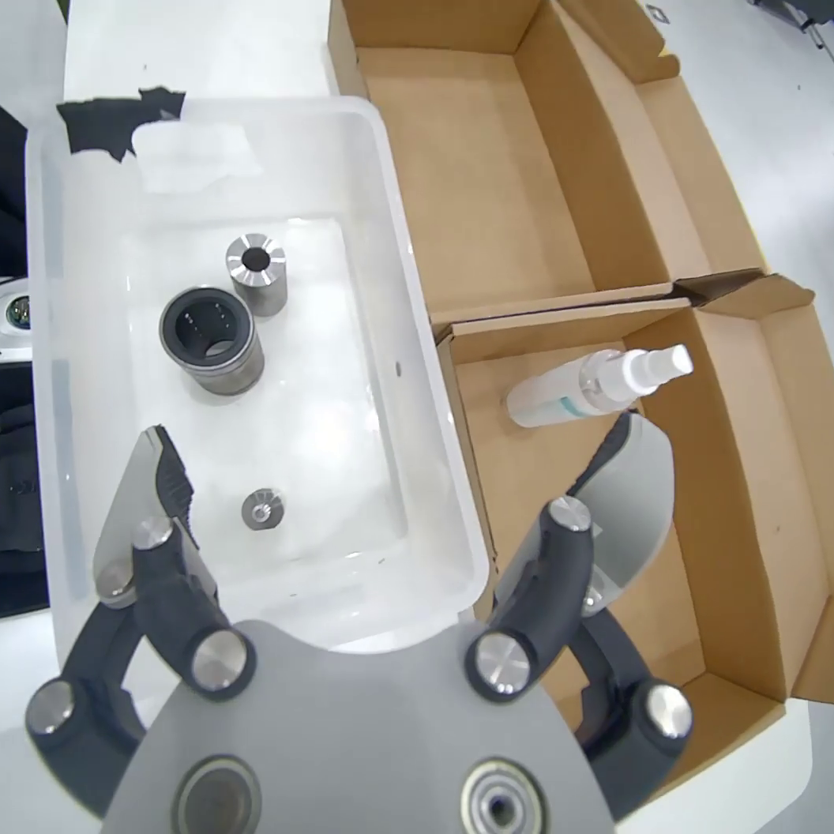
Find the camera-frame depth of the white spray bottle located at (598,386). Around 8 inches.
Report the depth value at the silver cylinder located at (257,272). About 10 inches.
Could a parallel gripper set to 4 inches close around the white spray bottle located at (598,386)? Yes
